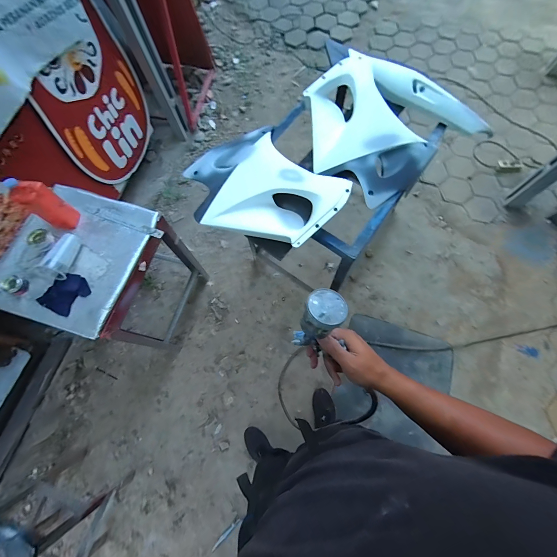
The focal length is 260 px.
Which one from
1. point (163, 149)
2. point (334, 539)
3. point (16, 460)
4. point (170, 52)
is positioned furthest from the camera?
point (163, 149)

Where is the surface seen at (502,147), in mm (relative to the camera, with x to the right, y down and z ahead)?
(1633, -956, 1903)

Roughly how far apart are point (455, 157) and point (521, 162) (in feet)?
1.42

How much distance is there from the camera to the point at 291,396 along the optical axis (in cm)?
144.0

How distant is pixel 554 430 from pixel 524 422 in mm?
115

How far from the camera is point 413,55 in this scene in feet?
6.89

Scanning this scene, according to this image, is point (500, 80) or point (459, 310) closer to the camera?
point (459, 310)

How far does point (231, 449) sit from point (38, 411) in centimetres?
106.4

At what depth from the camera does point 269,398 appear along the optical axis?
1.46 meters

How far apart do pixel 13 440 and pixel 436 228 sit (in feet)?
8.81

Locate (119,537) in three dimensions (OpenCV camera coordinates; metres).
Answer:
(-0.781, 1.273, 1.283)

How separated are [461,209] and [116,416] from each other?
7.964 ft

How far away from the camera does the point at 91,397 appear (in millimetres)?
1474

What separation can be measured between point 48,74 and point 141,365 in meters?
1.41

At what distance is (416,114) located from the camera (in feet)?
3.66

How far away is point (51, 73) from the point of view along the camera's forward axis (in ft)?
3.50

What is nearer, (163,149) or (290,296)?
(290,296)

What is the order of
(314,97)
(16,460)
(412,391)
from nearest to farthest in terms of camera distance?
(412,391)
(314,97)
(16,460)

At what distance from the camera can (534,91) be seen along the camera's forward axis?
1.89 metres

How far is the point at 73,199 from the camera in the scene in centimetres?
100.4

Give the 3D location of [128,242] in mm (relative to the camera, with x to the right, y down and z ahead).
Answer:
(-555, -134, 969)

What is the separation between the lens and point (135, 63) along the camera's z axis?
1.43 metres
